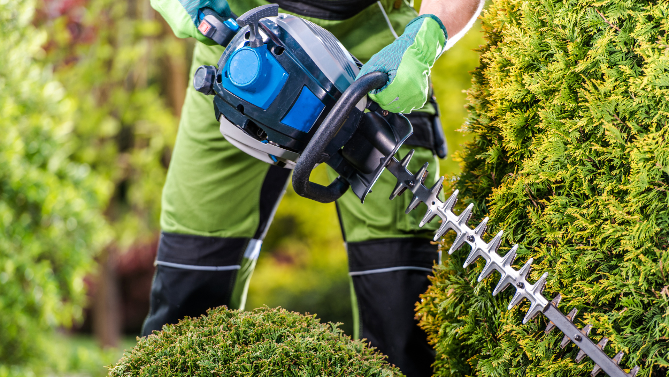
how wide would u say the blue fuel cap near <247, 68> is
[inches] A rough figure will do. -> 2 inches.
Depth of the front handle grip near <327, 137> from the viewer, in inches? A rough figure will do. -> 41 inches.
